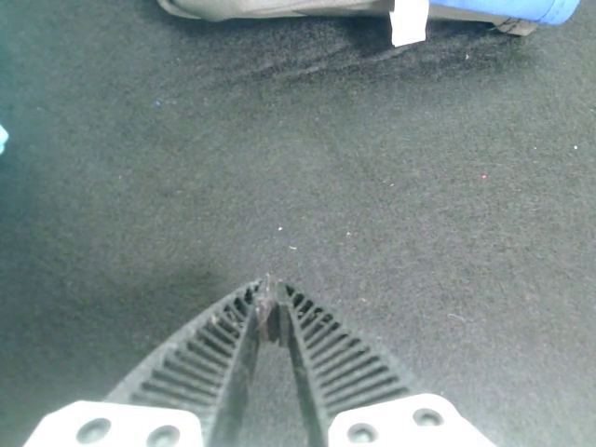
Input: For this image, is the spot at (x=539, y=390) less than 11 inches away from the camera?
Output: Yes
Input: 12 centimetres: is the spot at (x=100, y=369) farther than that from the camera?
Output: Yes
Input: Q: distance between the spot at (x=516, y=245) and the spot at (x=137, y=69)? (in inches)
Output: 6.9 inches
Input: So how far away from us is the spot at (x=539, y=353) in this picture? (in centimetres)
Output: 16.2 centimetres
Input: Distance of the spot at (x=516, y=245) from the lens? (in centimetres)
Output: 17.4 centimetres
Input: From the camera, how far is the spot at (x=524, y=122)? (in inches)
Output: 7.5 inches
